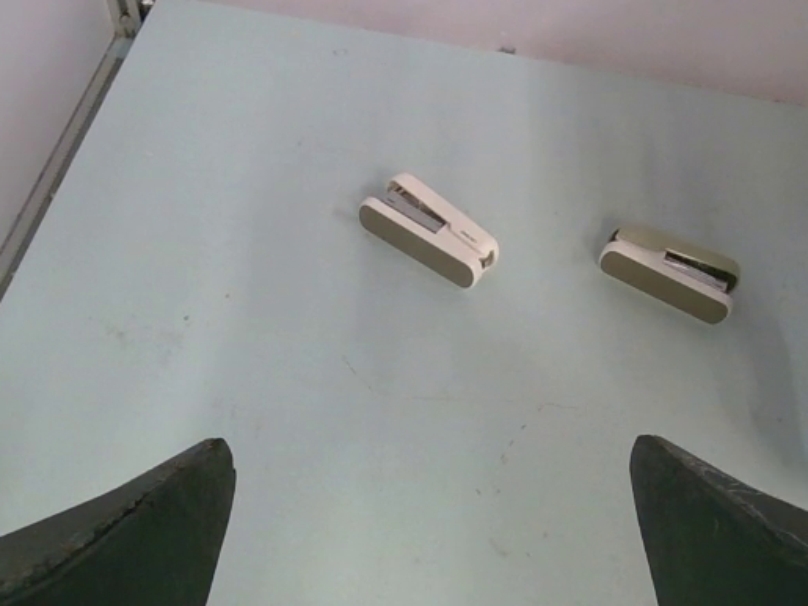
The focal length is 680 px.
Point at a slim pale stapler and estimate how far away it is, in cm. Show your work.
Pixel: (651, 261)
Edge pixels: (610, 242), (729, 295)
Size in pixels = √((729 - 610)² + (295 - 242)²) = 130 px
Real size ≈ 9.9 cm
Distance from the camera = focal length · real size / size in pixels = 680 · 9.9 / 130 = 51.8 cm
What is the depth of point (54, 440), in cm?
40.2
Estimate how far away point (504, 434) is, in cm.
44.7
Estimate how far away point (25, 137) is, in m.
0.526
